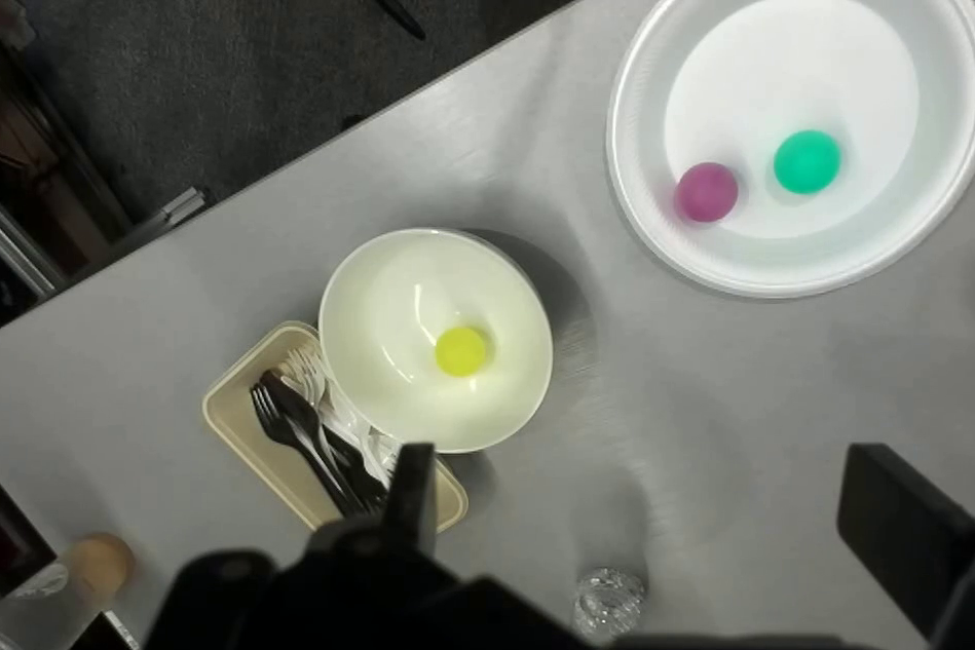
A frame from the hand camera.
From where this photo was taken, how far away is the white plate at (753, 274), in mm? 527 mm.
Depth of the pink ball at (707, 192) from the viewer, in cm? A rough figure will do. 50 cm.
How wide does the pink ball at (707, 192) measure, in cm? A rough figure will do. 4 cm.
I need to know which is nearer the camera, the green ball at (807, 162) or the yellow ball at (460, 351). The green ball.
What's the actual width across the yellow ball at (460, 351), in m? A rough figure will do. 0.04 m.
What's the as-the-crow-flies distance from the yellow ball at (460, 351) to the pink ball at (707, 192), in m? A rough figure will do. 0.21 m.
